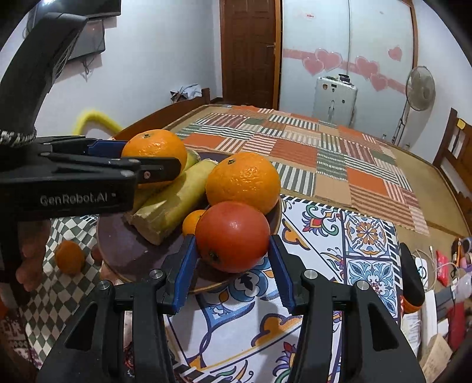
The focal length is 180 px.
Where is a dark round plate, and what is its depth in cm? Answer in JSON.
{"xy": [128, 254], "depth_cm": 14.1}
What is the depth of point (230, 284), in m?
0.136
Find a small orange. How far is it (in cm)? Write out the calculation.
Location: (244, 177)
Opposite edges: (209, 175), (280, 187)
Size in the image = √((280 − 209)² + (187 − 175)²) = 72 px
Actual size ≈ 6.1 cm
Distance = focal length × actual size / size in the image = 180 × 6.1 / 72 = 15.2 cm
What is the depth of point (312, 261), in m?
0.148
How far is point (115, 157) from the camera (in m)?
0.152
